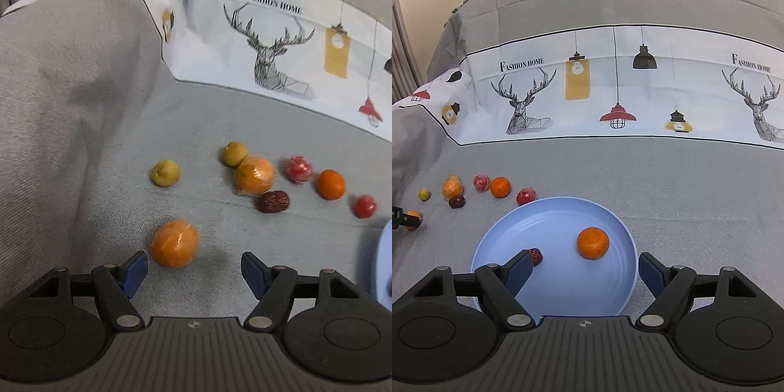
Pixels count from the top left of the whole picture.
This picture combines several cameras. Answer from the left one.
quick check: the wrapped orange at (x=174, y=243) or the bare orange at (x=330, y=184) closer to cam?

the wrapped orange

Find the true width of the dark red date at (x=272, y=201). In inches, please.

0.9 in

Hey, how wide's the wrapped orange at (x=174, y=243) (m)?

0.035 m

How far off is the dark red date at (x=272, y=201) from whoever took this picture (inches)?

8.3 in

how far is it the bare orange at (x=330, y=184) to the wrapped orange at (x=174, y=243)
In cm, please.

19.1 cm

